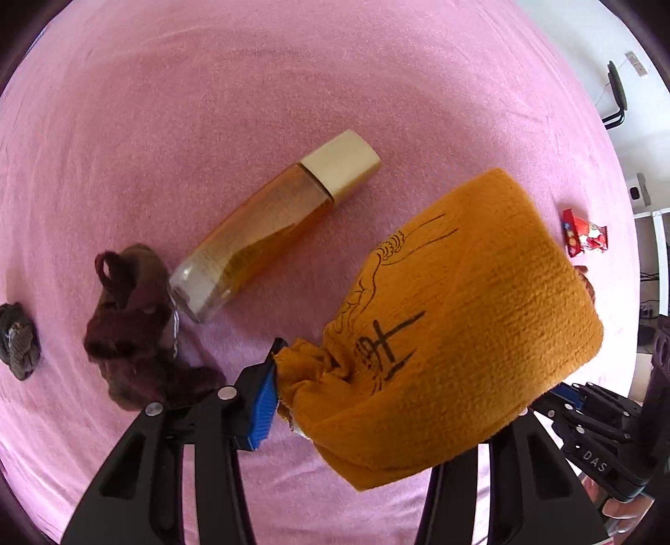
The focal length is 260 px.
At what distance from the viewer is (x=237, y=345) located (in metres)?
0.124

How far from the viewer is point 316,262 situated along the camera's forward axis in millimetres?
132

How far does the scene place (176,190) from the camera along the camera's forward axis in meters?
0.118

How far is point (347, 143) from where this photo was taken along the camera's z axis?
0.115m

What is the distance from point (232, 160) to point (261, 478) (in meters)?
0.193

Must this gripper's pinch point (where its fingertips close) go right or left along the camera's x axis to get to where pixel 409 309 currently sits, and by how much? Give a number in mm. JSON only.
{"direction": "right", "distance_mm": 22}

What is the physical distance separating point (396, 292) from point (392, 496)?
6.70 inches

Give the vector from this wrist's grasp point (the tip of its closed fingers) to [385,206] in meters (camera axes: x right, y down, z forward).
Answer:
(0.028, -0.076, 0.010)

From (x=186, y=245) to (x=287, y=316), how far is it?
0.067 metres

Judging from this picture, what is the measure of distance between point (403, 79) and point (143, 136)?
0.189 m

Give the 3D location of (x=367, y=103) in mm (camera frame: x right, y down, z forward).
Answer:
(20, -116, 140)

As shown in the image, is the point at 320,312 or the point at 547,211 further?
the point at 547,211

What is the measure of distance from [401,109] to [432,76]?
6.3 cm

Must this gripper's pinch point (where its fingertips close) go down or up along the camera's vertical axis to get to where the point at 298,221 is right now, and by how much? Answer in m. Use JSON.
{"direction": "up", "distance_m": 0.060}

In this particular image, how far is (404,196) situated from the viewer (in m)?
0.143

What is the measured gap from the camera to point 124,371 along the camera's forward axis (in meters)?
0.077

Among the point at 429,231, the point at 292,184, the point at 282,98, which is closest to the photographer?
the point at 429,231

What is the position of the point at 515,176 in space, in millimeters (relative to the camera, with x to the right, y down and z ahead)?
(152, -87, 165)

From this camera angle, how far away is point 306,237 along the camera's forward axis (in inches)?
5.18

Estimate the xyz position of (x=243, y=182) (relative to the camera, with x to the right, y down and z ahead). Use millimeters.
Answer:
(-50, -52, 126)

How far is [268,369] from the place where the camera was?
0.300 ft

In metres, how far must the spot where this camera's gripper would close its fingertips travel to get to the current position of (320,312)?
0.020

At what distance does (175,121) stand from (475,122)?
0.727 feet

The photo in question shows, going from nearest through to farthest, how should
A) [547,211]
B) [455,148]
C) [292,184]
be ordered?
1. [292,184]
2. [455,148]
3. [547,211]

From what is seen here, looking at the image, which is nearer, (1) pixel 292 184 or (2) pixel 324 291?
(1) pixel 292 184

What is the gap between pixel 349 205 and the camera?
0.136 metres

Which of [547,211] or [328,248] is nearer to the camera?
[328,248]
